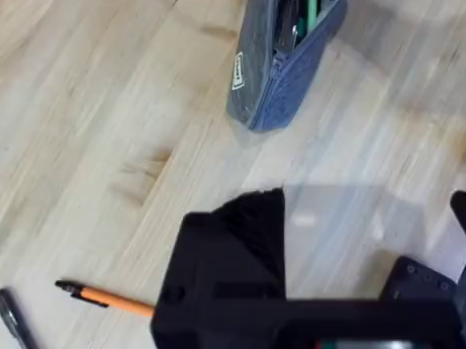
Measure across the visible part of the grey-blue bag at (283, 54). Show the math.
True size ≈ 8.7 cm
Endpoints: (238, 44), (318, 62)
Apparent size = √((318 - 238)² + (62 - 44)²) = 82 px
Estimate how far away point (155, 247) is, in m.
0.420
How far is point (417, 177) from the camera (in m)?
0.426
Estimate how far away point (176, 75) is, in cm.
44.4
